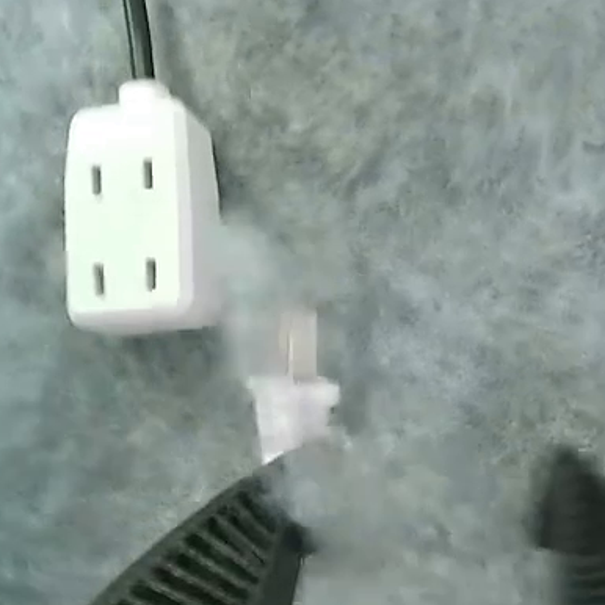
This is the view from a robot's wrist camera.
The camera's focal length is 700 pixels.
<question>Please tell me how long the four-slot outlet is. I need it in cm. Number only.</question>
<answer>5.9</answer>
<question>please estimate depth for the four-slot outlet
I need it in cm. Number only.</question>
<answer>15.3</answer>
<question>I want to know how far the blurred plug at (292, 398) is from the four-slot outlet at (138, 234). I need it in cm. Number only.</question>
<answer>4.9</answer>
